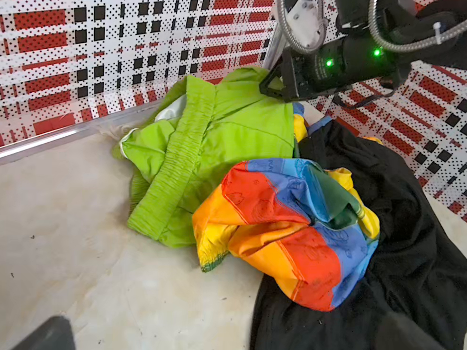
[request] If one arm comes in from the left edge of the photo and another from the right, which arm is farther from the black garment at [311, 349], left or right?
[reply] Left
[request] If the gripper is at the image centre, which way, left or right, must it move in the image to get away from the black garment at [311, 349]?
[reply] Left
